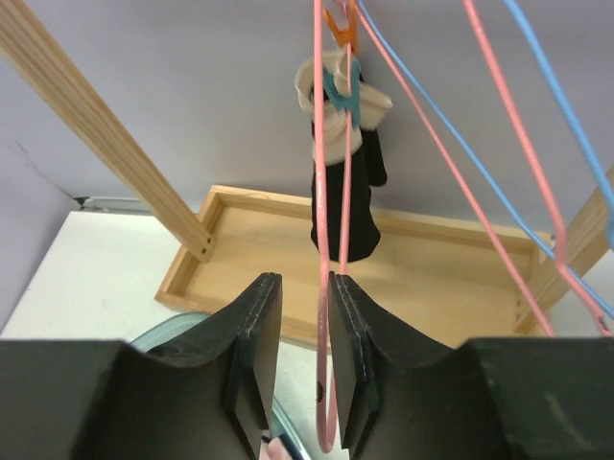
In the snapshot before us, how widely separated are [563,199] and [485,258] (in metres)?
0.140

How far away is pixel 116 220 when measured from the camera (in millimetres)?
789

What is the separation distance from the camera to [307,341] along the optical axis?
529 mm

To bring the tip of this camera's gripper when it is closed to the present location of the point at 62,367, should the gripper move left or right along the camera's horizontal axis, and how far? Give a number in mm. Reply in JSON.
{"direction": "left", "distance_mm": 17}

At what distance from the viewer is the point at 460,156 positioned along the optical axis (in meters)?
0.522

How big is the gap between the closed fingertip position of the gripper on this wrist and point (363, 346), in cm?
7.4

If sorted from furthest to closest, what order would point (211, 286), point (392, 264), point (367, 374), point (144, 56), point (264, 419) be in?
1. point (211, 286)
2. point (392, 264)
3. point (144, 56)
4. point (264, 419)
5. point (367, 374)

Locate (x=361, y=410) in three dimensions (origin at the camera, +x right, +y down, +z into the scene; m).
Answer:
(0.011, 0.036, 0.074)

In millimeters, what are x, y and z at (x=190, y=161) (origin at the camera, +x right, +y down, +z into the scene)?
(-203, -119, 669)

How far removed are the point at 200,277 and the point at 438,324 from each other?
0.402m

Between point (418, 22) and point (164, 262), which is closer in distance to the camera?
point (418, 22)

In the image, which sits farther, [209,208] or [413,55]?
[209,208]

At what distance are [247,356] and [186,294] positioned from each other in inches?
24.38

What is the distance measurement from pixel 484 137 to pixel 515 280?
0.198 m

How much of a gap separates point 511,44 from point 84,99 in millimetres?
450

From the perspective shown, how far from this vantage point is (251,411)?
0.078m

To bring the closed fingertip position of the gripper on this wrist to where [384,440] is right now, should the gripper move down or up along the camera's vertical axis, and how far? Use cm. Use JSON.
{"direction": "down", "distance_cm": 1.7}

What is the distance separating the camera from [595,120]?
429mm

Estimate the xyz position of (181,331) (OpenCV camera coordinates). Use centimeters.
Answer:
(-18.4, 15.3, 56.0)

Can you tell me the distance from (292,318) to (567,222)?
0.464 m

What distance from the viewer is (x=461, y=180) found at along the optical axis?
536mm

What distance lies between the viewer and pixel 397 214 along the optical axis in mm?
605

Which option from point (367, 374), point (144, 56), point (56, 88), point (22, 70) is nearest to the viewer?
point (367, 374)

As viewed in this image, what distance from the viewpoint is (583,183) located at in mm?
520

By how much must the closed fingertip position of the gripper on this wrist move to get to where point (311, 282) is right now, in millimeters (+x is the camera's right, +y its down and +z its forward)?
(13, 69, 474)

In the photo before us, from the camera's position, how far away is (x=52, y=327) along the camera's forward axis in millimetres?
685

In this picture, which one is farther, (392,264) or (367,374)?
(392,264)
